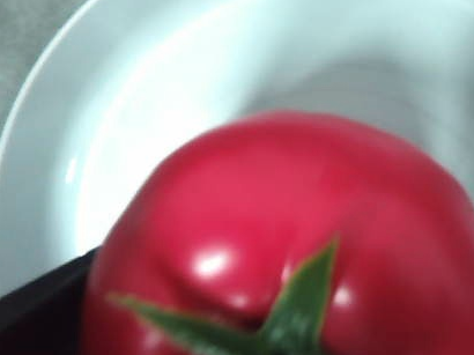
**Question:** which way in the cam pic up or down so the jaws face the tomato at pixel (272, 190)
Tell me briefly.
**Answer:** Up, as the camera sees it.

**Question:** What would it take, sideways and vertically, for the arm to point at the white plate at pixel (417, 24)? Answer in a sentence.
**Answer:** Slide 0.027 m to the right and 0.051 m up.

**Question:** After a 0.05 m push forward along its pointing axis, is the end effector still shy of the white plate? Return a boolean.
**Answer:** false

